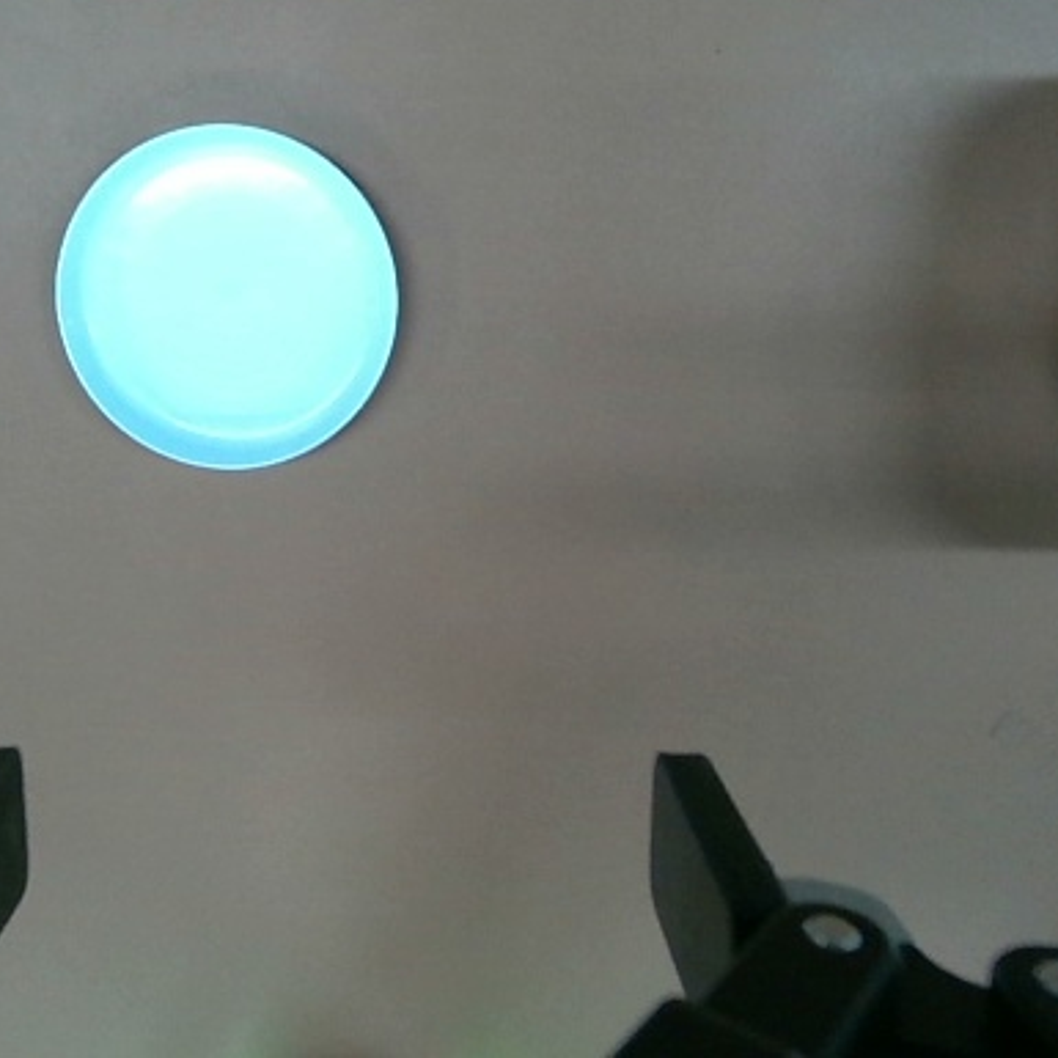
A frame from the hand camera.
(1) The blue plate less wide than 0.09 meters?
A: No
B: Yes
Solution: A
